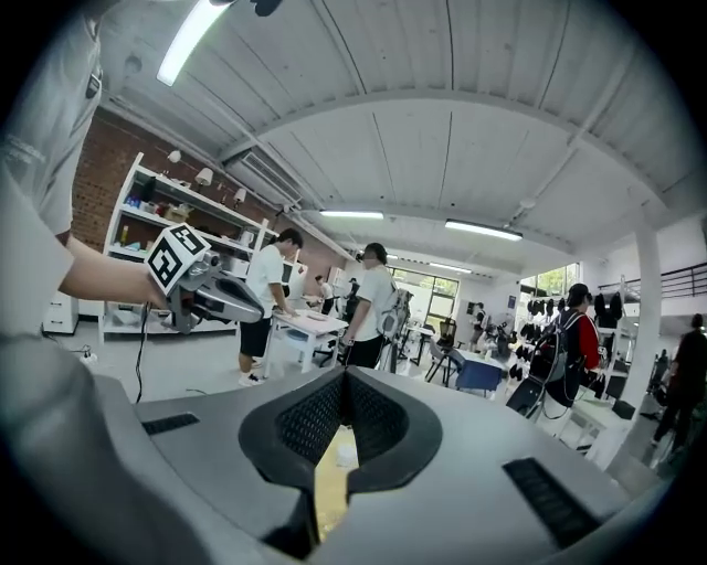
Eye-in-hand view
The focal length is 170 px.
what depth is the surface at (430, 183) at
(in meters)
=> 1.978 m
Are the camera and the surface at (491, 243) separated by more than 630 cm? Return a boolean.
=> false
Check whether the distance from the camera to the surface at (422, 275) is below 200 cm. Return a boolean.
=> false
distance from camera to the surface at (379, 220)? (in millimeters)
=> 3461 mm
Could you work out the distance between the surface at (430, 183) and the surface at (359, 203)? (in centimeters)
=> 142.6 cm
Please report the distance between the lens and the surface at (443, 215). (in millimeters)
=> 2442 mm
